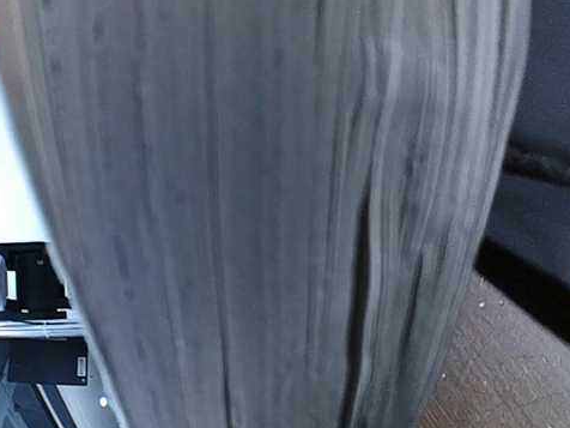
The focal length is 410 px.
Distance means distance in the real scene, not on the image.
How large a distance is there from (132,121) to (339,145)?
0.080 ft

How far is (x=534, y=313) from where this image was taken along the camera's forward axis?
17.4 cm

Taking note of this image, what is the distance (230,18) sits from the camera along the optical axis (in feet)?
0.136

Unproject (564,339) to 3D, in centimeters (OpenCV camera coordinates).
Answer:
(13.1, 5.7, 15.2)

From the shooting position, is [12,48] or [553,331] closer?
[12,48]

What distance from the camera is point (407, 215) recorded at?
0.171 feet

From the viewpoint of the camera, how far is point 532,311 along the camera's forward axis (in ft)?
0.577

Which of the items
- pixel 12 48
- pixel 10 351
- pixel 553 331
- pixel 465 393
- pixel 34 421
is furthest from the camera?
pixel 34 421

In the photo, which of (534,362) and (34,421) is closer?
(534,362)

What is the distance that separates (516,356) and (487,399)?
0.133ft

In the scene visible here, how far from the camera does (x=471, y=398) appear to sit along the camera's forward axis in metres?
0.223

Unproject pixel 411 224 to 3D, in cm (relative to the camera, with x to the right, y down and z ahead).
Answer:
(1.7, 0.1, 5.3)

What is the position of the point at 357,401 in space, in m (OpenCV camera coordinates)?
(0.012, 0.029, 0.058)

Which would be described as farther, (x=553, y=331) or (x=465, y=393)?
(x=465, y=393)

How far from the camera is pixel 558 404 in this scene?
151 millimetres

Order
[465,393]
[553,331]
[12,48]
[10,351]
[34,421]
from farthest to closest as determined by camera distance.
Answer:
[34,421]
[10,351]
[465,393]
[553,331]
[12,48]

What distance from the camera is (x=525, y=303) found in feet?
0.594

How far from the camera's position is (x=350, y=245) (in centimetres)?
5.2

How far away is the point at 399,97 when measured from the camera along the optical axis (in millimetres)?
48

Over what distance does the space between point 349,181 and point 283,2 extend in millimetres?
23

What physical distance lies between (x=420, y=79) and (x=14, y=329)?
1070 millimetres
